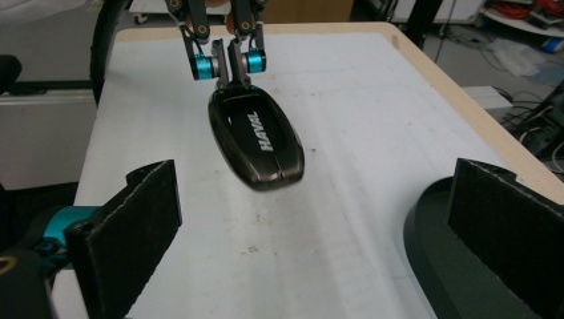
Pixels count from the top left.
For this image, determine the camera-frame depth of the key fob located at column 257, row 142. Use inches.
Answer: Around 5.9 inches.
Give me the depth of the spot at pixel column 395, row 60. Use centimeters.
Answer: Estimated at 53.2 centimeters.
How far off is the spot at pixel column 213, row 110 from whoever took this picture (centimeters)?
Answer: Somewhere near 16.6 centimeters.
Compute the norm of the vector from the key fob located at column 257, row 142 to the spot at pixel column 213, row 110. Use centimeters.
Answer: 3.7 centimeters
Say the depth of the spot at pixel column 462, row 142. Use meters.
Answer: Around 0.391 meters.
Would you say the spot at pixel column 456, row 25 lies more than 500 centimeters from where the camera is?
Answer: No
